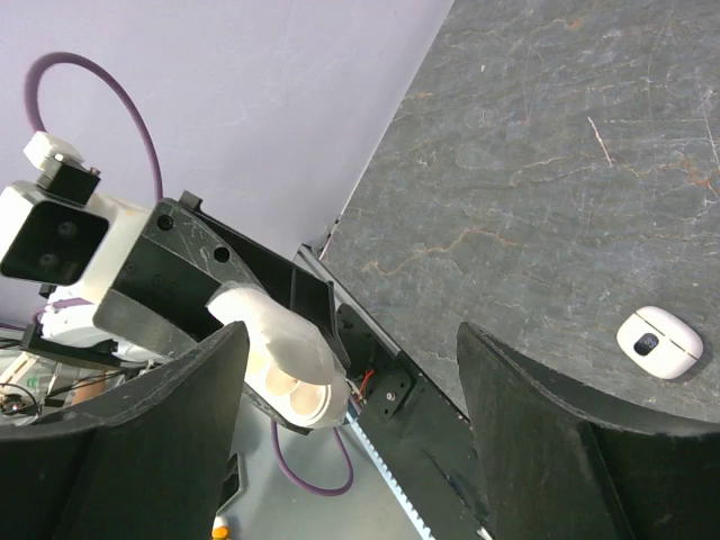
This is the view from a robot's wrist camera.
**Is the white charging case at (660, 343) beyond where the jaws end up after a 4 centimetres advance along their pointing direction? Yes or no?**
yes

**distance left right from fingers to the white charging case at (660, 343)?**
23.0 centimetres to the right

